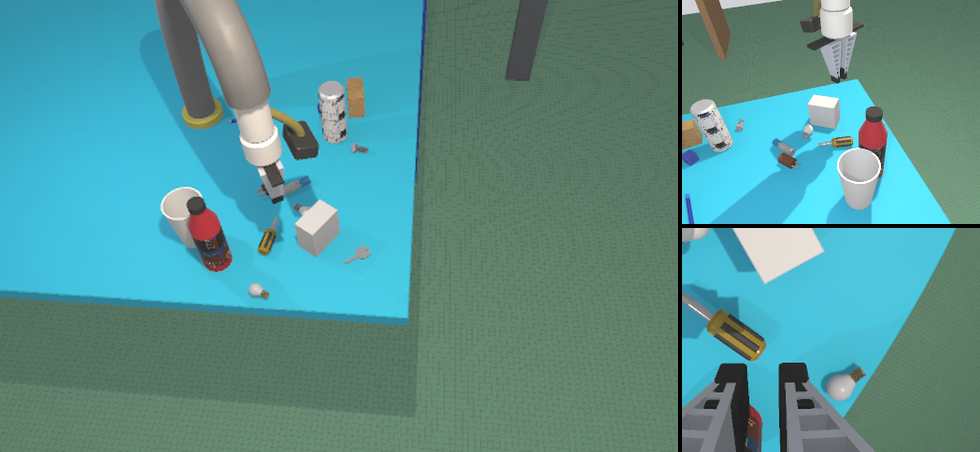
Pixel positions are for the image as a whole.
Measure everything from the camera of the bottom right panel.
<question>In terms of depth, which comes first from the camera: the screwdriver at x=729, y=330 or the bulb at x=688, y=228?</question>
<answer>bulb</answer>
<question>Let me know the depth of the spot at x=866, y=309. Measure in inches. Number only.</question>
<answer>11.1</answer>
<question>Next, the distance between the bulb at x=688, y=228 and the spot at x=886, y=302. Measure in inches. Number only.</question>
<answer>7.2</answer>
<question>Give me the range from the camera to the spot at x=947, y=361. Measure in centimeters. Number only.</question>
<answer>131.5</answer>
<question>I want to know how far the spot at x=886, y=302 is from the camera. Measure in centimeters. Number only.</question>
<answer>28.3</answer>
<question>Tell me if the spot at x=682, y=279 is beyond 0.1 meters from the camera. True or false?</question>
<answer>true</answer>
